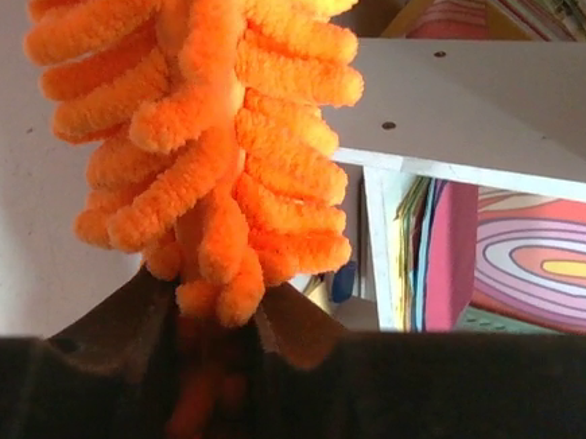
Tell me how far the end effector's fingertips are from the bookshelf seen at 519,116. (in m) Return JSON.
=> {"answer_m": 0.223}
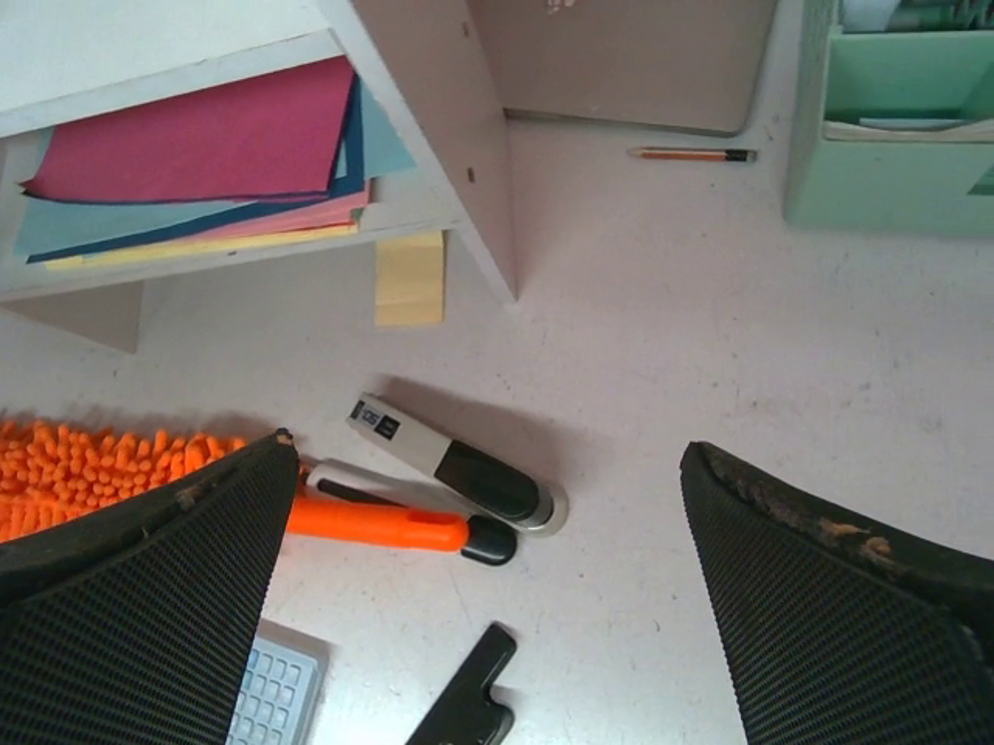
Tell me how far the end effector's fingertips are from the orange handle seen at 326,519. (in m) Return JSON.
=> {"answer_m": 0.266}
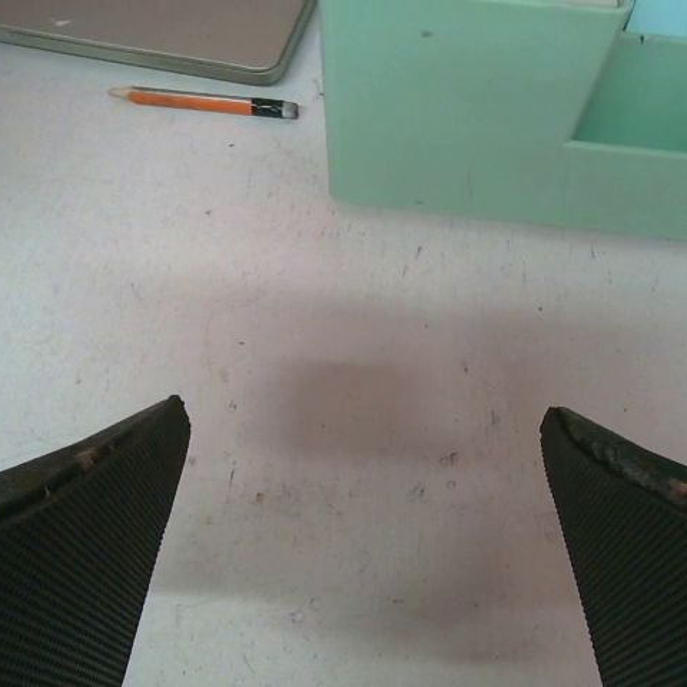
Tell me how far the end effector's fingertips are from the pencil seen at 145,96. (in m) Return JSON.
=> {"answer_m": 0.192}
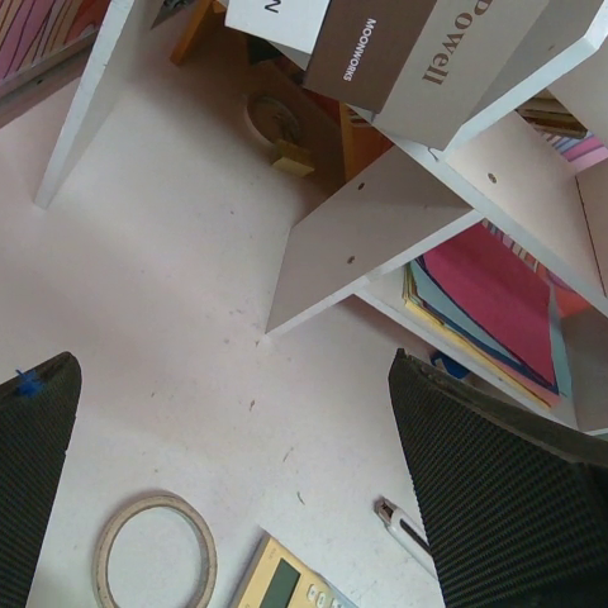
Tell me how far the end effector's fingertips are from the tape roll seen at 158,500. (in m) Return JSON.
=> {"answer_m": 0.264}
